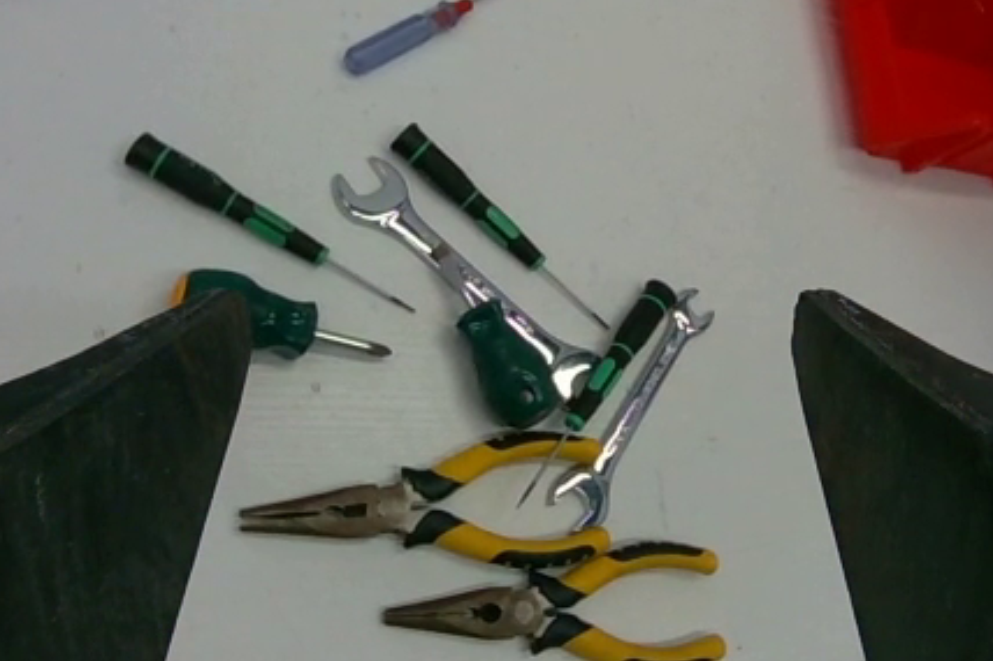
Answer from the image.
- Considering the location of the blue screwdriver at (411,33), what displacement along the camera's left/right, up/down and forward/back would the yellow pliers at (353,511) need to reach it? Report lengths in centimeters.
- 0.9 centimetres to the right / 22.3 centimetres up / 10.2 centimetres forward
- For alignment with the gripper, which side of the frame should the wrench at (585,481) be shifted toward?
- left
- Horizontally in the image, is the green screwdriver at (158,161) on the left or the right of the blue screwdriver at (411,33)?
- left
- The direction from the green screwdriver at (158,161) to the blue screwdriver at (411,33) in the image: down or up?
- up
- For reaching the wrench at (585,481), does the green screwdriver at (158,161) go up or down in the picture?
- down
